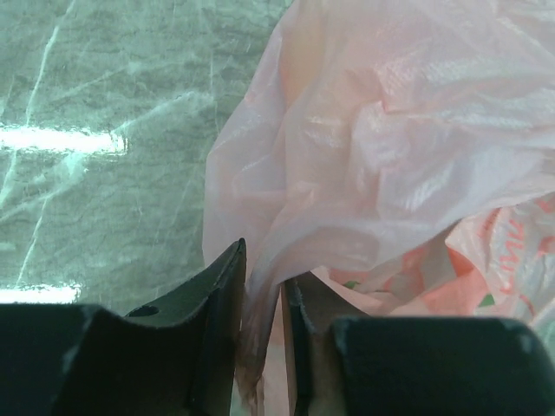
The distance from the camera to the spot at pixel (205, 329) is 0.073 metres.
The distance from the camera to the spot at pixel (184, 307) is 0.078 metres.
The distance from the camera to the spot at pixel (159, 29) is 0.202 metres.
The distance from the camera to the spot at pixel (144, 230) is 0.205 metres.
The distance from the camera to the spot at pixel (77, 370) is 0.033 metres.
The distance from the camera to the spot at pixel (143, 217) is 0.205 metres.
